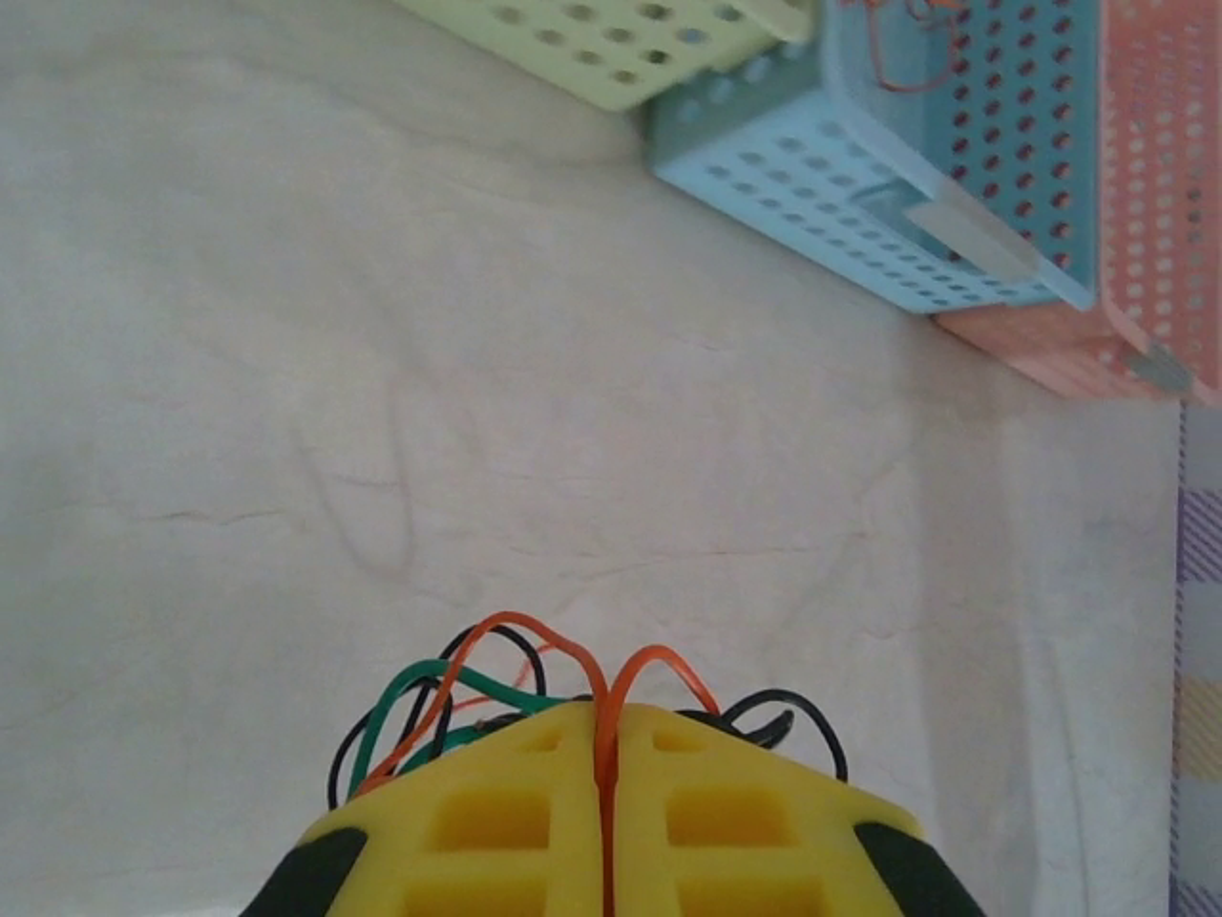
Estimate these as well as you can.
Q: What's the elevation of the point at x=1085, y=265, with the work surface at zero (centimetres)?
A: 8.0
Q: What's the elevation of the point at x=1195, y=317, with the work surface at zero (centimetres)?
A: 7.0
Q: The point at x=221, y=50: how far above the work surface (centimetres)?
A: 0.0
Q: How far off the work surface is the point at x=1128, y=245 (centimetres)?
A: 3.5
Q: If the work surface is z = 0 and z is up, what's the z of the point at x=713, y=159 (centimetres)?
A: 3.1
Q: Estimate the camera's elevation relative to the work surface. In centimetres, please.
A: 20.3
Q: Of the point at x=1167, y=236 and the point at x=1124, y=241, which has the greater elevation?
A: point at x=1167, y=236
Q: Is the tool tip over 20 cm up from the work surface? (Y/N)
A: N
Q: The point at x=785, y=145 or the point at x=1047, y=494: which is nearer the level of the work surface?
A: point at x=1047, y=494
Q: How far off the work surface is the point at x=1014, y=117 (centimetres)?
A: 4.9
